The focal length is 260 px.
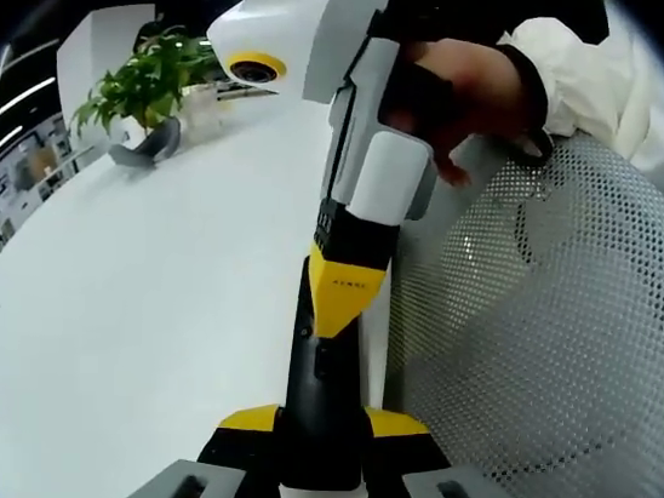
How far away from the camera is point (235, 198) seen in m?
0.283

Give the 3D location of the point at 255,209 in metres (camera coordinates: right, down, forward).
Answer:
(-0.081, -0.044, 0.262)

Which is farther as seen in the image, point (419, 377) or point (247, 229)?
point (247, 229)

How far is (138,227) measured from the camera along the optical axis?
9.80 inches

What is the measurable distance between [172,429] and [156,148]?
0.567 metres

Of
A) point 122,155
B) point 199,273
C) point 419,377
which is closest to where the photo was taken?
point 419,377

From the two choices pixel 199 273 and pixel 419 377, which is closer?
pixel 419 377

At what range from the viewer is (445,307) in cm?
15.1

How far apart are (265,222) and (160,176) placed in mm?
287

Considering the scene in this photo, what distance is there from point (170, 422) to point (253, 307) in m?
0.097

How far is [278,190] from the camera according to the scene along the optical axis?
29.2 centimetres

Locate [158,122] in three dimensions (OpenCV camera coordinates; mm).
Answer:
(-386, -301, 432)

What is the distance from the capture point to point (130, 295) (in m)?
0.171

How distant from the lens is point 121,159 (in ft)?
1.134

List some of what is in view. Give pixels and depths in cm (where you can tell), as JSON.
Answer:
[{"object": "white table", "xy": [130, 320], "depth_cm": 15.1}, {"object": "long black remote control", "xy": [321, 387], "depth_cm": 10.5}, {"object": "potted green plant", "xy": [150, 85]}]

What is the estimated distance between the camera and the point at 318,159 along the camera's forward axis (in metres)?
0.367

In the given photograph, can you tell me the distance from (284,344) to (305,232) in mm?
112

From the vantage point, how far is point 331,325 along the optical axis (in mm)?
110
